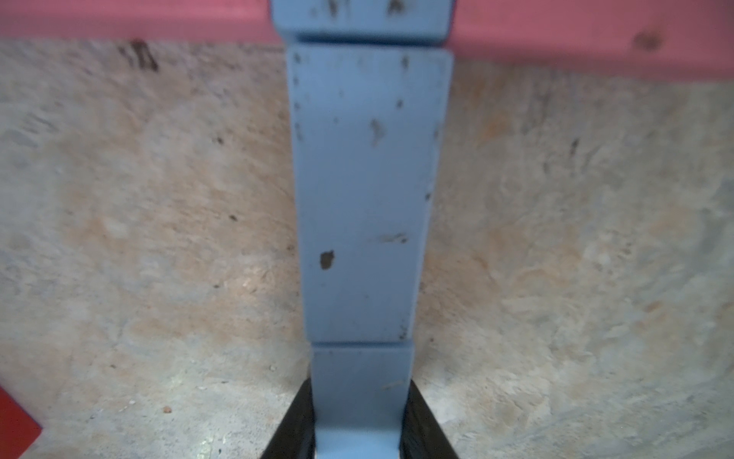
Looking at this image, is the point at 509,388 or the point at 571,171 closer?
the point at 571,171

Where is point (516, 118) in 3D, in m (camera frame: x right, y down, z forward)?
(0.038, -0.028, 0.062)

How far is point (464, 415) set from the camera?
4.16 inches

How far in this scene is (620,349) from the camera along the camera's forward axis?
9.4 cm

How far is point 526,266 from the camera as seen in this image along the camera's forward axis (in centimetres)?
7.8

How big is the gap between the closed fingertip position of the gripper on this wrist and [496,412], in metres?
0.060

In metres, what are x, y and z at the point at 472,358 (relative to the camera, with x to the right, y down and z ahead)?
(0.042, 0.039, 0.093)

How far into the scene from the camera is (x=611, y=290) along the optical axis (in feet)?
0.274

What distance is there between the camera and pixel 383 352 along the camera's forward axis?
0.069 metres

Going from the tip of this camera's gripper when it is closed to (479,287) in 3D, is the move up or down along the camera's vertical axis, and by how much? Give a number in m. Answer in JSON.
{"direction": "up", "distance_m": 0.037}

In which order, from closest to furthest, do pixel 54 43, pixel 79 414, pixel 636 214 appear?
pixel 54 43
pixel 636 214
pixel 79 414

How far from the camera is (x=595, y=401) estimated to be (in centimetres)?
10.6

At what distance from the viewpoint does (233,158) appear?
0.062 metres

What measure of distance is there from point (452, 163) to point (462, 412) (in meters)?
0.094

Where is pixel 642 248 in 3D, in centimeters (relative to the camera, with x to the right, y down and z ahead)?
(8.6, 0.1, 7.8)

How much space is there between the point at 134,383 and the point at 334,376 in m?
0.076

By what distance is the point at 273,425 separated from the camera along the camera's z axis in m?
0.103

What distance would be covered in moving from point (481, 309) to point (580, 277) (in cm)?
3.1

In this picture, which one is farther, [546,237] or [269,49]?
[546,237]

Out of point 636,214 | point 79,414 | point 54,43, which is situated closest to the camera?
point 54,43

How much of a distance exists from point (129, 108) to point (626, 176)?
12.4 centimetres

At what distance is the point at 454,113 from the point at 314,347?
6.4 cm

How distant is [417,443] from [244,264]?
0.212 ft

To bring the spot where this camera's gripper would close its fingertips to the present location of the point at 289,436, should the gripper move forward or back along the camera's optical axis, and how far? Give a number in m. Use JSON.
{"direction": "back", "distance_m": 0.028}

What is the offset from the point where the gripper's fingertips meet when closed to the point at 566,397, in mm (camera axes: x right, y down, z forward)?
(84, 8, 9)

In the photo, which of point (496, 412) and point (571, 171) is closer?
point (571, 171)

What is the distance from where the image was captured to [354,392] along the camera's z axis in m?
0.074
